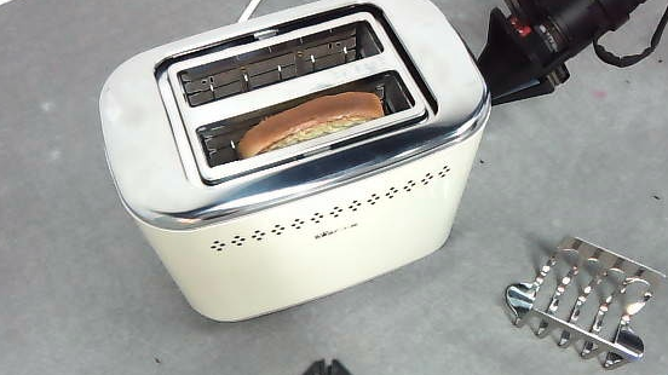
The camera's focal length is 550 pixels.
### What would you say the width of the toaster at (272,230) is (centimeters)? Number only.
22.9

